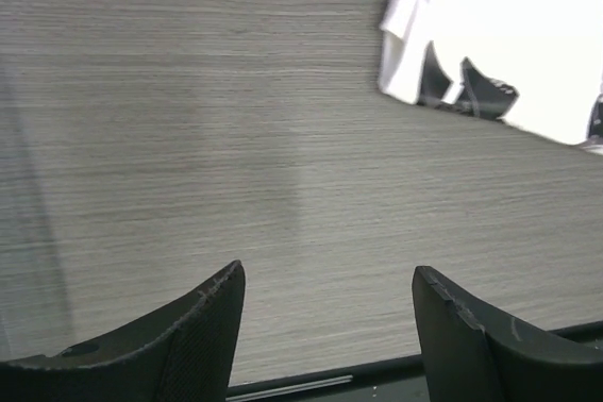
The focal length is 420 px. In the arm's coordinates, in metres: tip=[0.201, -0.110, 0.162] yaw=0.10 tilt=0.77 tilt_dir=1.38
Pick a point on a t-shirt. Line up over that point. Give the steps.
T-shirt: pixel (558, 51)
Going straight down, the gripper lands at: (275, 216)
Error right in the image ≈ 0.209 m
Error up in the image ≈ 0.122 m
Image right, in the arm's axes = (cos(yaw), sin(yaw)) = (cos(0.10), sin(0.10)) = (0.995, 0.100)
Image up, in the arm's axes = (-sin(yaw), cos(yaw)) = (-0.100, 0.995)
Move = error right × image right + error up × image up = 0.209 × (0.995, 0.100) + 0.122 × (-0.100, 0.995) = (0.196, 0.142) m
Goal = tip + move = (0.201, -0.110) + (0.196, 0.142) = (0.397, 0.032) m
Distance to move = √(0.196² + 0.142²) = 0.242 m
Lined up before moving (within 0.02 m)? 0.242 ≥ 0.02, so no
